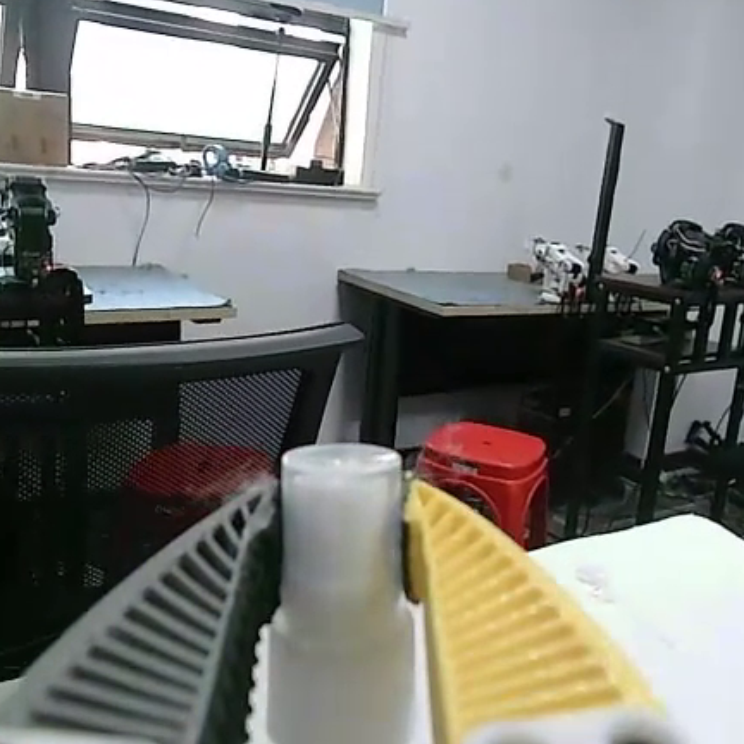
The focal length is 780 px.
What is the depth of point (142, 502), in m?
0.650
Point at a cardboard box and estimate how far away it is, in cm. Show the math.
Location: (28, 119)
Edge pixels: (28, 162), (33, 91)
Size in pixels = sqrt((33 - 28)^2 + (162 - 91)^2) = 71 px
Real size: about 19.1 cm
Distance from the camera = focal length * real size / size in pixels = 780 * 19.1 / 71 = 209.8 cm
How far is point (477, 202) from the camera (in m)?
2.846
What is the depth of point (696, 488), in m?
2.767
